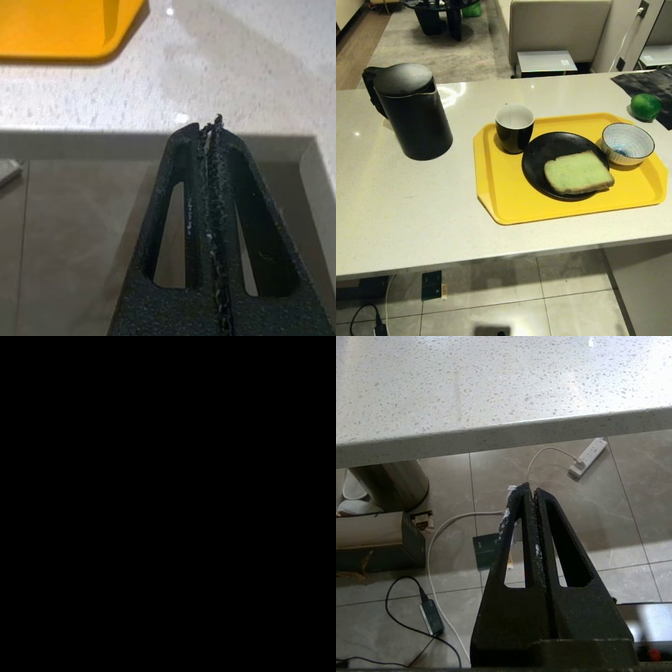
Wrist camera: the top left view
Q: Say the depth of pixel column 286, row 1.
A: ~492 mm
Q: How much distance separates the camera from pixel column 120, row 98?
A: ~387 mm
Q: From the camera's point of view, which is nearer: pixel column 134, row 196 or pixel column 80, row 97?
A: pixel column 80, row 97
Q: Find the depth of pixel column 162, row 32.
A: ~438 mm
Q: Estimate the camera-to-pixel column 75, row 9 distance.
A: ~437 mm
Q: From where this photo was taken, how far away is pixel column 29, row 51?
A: ~383 mm
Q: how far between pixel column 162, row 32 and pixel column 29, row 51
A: ~120 mm
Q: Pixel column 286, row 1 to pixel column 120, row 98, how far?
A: ~215 mm
